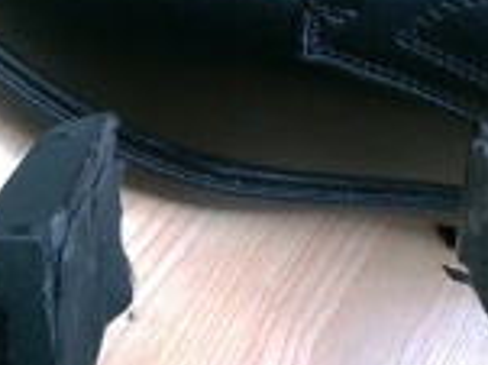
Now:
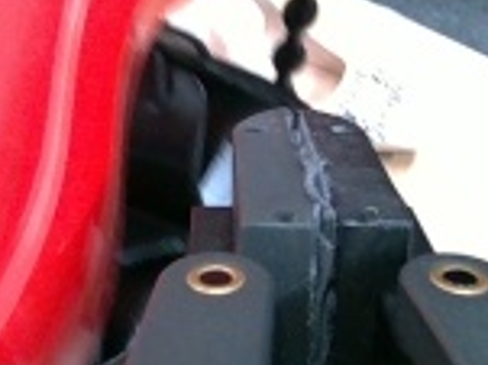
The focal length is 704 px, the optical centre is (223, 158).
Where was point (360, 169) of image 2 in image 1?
on the gripper
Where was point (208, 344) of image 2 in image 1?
on the gripper
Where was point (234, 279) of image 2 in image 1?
on the gripper
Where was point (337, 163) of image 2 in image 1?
on the gripper
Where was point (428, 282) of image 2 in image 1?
on the gripper
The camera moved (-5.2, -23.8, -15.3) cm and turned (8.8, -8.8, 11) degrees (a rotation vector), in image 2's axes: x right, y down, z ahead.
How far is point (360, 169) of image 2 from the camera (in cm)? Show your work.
Match in image 1: it moves with the camera, so can't triangulate
Depth by eye ≈ 9.2 cm
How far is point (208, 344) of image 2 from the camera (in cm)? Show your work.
Match in image 1: it moves with the camera, so can't triangulate
Depth by eye ≈ 6.4 cm
